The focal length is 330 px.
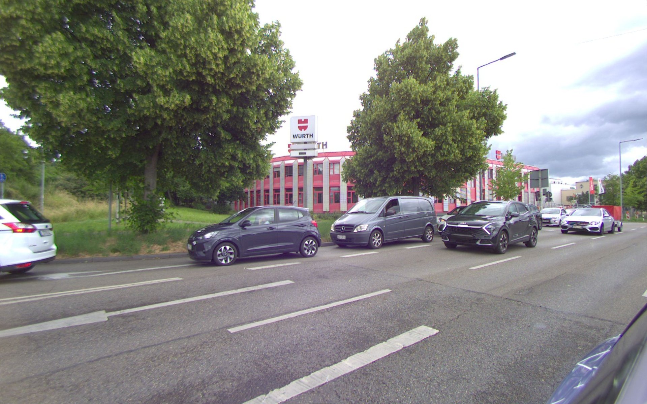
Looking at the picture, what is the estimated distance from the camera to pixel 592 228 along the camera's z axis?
693 inches

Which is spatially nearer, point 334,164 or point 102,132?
point 102,132

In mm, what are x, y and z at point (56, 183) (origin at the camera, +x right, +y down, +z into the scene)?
(-25690, -1385, 32758)

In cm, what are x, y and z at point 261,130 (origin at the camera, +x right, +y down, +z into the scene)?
(-205, -231, 1181)

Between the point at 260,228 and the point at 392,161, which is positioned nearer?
the point at 260,228

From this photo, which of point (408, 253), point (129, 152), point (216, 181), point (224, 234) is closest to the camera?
point (224, 234)

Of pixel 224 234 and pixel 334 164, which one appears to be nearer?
pixel 224 234

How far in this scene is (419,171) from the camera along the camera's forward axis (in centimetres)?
2031

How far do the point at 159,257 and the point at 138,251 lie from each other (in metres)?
0.64

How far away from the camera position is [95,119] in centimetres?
929

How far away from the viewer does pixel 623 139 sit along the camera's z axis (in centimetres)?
4820

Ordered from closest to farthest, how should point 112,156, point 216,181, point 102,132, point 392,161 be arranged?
point 102,132
point 112,156
point 216,181
point 392,161

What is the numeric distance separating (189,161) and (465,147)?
13556 mm

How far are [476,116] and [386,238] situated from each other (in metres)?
11.7

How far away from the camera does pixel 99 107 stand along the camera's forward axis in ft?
32.6

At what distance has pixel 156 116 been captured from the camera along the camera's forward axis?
10.0 meters

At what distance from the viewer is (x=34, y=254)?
6801 millimetres

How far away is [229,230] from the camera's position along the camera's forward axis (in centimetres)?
835

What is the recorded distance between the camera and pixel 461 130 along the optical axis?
1726 centimetres

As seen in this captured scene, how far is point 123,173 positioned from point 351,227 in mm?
8291

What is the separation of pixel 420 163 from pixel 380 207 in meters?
6.78

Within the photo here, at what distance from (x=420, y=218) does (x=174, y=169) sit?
10.3 metres

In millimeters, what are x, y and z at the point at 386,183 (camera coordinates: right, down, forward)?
(3671, -786, 18270)
